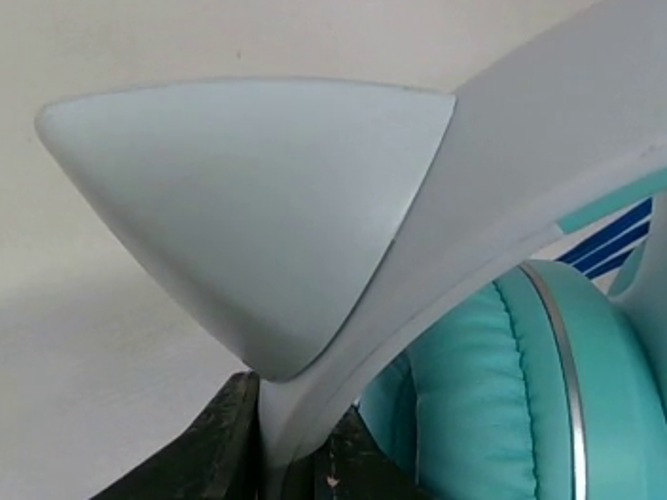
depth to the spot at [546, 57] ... 8.7 cm.
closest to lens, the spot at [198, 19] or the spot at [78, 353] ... The spot at [78, 353].
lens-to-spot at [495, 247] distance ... 8.4 cm.
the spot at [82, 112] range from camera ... 9.3 cm.
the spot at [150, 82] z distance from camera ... 37.0 cm.
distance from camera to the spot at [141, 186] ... 9.2 cm.
